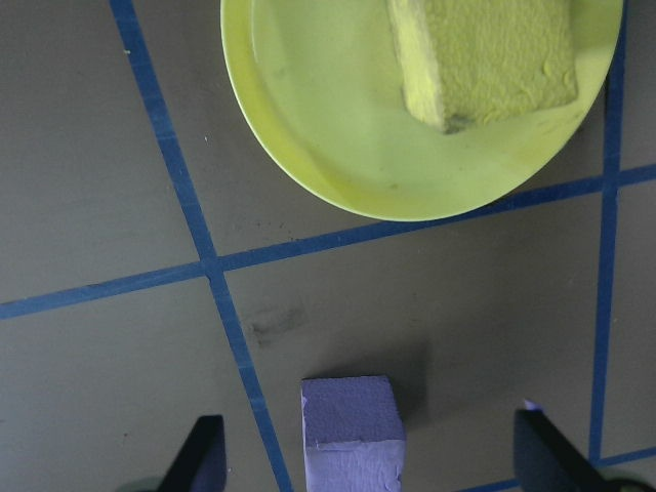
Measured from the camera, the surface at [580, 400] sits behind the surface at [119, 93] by 11.0 centimeters.
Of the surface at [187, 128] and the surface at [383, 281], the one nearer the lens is the surface at [187, 128].
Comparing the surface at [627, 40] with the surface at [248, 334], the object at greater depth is the surface at [248, 334].
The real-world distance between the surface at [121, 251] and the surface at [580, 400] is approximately 32.8 centimeters.
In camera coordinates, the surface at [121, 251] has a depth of 26.8 centimeters.
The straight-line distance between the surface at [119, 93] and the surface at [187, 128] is 3.5 centimeters.
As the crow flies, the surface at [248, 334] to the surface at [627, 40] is 26.7 centimeters.
